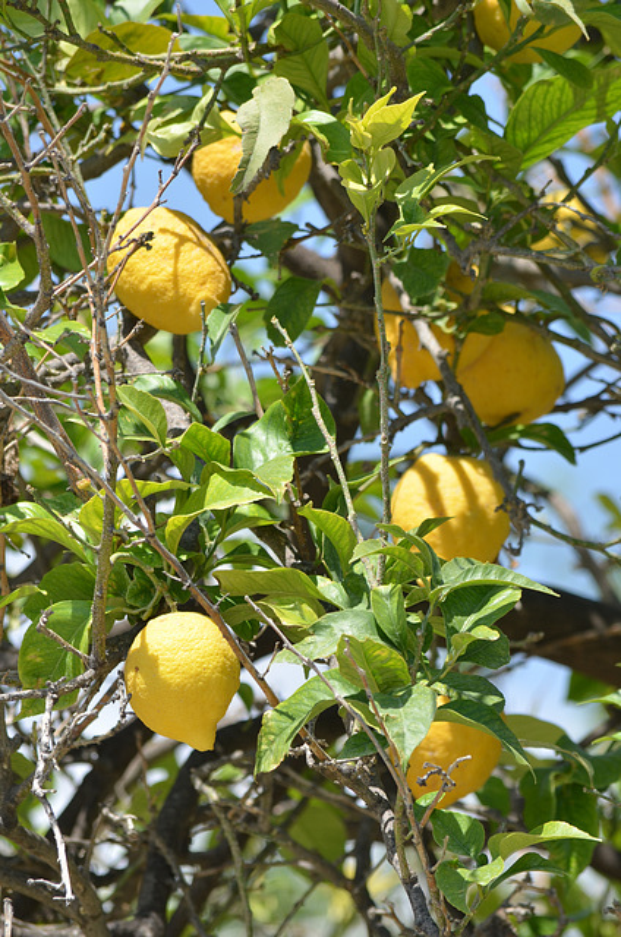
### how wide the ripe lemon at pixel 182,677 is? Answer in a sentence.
I'd estimate 7.4 cm.

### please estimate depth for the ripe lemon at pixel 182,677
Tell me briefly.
99.8 cm.

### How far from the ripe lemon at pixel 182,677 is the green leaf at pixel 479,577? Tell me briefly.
20.4 cm

